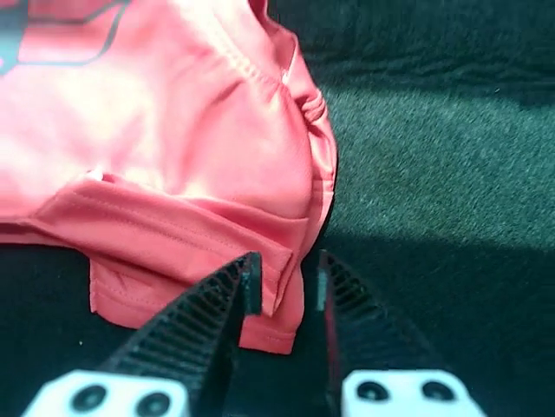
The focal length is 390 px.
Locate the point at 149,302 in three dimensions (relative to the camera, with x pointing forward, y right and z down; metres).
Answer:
(0.199, -0.062, 0.050)

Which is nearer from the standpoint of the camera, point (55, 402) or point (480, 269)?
point (55, 402)

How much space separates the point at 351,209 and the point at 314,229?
0.027 m

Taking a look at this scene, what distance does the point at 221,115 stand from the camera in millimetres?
211

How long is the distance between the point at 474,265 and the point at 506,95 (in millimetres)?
103

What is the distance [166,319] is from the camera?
0.325ft

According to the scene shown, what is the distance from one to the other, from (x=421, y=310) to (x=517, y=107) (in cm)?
13.5

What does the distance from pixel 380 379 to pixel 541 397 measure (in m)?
0.240

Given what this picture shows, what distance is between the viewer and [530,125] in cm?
23.9

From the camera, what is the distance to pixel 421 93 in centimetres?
23.1

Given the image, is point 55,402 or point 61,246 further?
point 61,246

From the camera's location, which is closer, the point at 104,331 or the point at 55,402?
the point at 55,402

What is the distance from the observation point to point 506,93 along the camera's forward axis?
236 mm

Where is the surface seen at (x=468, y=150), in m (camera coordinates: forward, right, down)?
(0.235, 0.116, -0.031)

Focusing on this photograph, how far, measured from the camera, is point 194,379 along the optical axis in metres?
0.081

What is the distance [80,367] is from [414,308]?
0.194 metres

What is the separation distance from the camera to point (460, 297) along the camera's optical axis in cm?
23.8

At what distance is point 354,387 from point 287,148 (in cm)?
14.2

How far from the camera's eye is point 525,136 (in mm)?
239

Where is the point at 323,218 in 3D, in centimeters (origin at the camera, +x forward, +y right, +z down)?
(22.5, 2.8, 0.9)

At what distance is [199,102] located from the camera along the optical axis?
0.212 m
